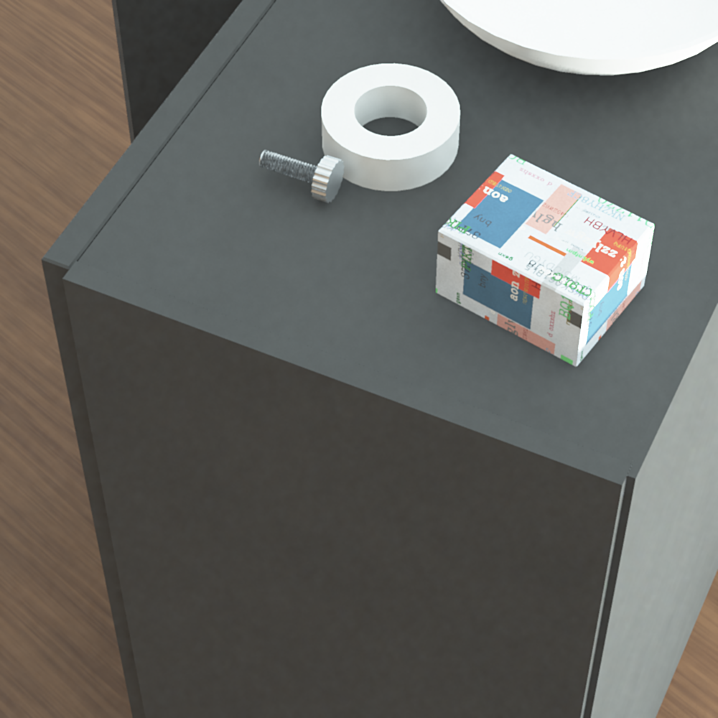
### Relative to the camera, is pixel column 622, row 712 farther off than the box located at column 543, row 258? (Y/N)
Y

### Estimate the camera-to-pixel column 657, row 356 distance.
75.9 cm

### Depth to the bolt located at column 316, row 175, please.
80.1 cm

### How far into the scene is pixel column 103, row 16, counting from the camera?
170.5 cm

